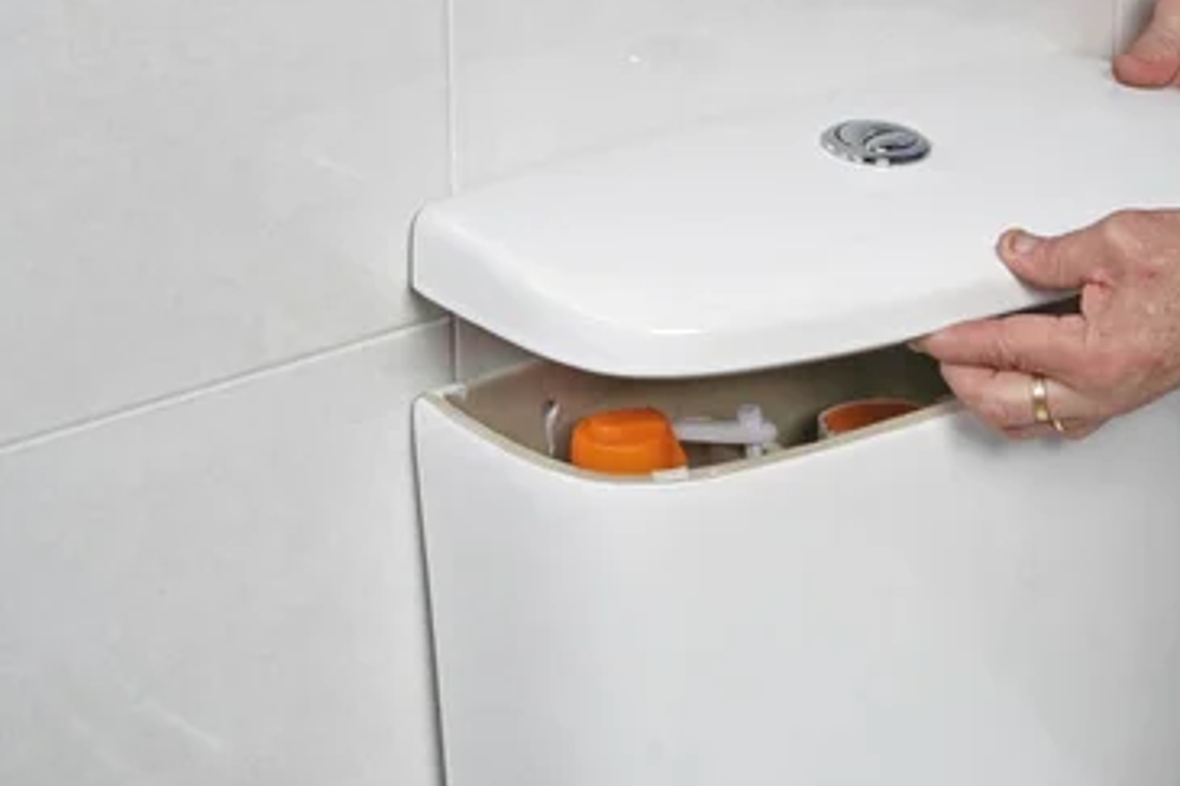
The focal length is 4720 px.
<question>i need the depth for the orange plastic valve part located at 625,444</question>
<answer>roughly 2.1 m</answer>
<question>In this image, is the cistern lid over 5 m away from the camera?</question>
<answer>nope</answer>
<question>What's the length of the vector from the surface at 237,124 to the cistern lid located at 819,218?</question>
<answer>roughly 0.3 m</answer>
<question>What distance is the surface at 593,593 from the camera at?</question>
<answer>roughly 2.1 m</answer>
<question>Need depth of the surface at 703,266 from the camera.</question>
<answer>roughly 2.1 m</answer>
